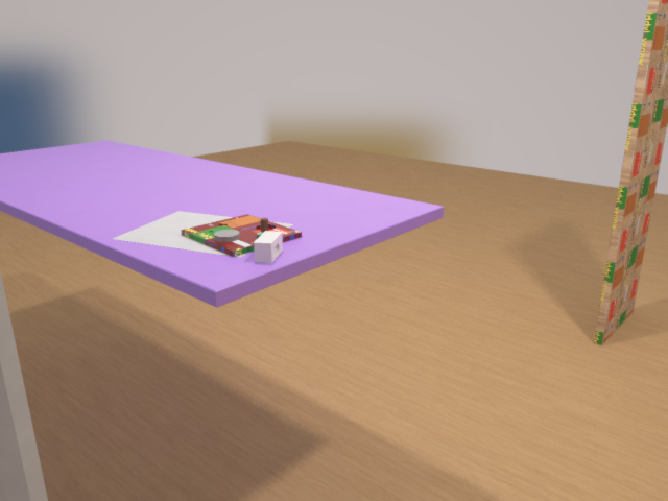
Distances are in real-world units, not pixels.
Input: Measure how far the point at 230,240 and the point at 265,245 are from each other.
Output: around 4.5 in
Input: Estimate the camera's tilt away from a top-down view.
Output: around 71°
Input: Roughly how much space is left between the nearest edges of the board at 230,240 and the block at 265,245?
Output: around 0.3 in
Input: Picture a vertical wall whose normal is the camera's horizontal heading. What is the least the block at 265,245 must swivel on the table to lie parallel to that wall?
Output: around 79°
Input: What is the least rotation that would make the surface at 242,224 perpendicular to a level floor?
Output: around 89°
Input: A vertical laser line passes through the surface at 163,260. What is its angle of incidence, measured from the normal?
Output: around 0°
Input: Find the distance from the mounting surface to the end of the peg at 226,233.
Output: around 0.4 in
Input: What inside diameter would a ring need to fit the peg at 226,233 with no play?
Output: around 1.9 in
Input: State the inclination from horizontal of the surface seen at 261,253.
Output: around 90°
